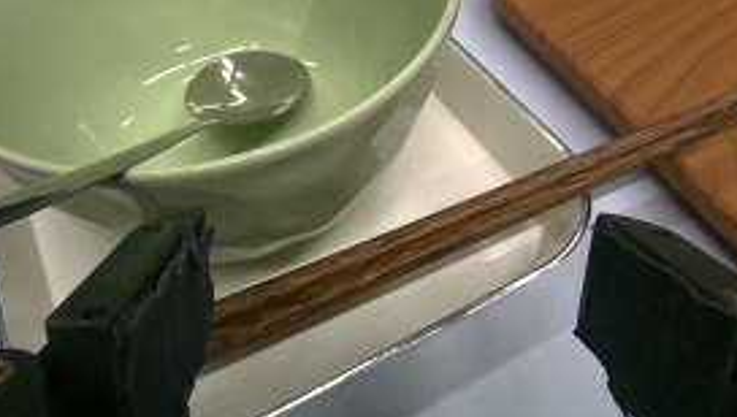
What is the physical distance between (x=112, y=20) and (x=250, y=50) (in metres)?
0.043

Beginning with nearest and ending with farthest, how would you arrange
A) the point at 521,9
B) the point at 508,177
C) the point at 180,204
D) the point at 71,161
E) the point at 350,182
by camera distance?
the point at 180,204, the point at 350,182, the point at 71,161, the point at 508,177, the point at 521,9

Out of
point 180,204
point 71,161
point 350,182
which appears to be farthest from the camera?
point 71,161

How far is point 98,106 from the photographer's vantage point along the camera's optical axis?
0.171 m

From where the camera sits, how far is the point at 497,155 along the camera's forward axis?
0.599 feet

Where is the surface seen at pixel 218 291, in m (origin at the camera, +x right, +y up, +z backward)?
(-0.041, -0.023, -0.158)

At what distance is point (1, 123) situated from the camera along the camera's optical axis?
0.432ft

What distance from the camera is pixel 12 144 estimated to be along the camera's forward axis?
0.131m

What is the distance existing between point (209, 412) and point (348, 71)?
4.31 inches

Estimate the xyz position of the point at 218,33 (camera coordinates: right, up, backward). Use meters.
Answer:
(-0.049, 0.057, -0.192)

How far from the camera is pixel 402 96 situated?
0.114 meters

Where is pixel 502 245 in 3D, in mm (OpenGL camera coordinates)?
(37, -10, -165)

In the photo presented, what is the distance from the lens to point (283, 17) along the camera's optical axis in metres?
0.194

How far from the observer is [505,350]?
5.84 inches

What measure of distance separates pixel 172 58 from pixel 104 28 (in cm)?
2.2

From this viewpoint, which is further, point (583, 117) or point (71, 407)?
point (583, 117)

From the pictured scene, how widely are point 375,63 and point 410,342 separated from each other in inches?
3.46

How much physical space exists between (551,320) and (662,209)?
2.00 inches

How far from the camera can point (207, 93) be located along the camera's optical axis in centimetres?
17.6

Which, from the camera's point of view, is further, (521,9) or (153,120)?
(521,9)

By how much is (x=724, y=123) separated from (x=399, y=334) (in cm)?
11.5

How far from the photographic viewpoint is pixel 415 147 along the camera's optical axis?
0.187m

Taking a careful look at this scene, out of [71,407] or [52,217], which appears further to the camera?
[52,217]
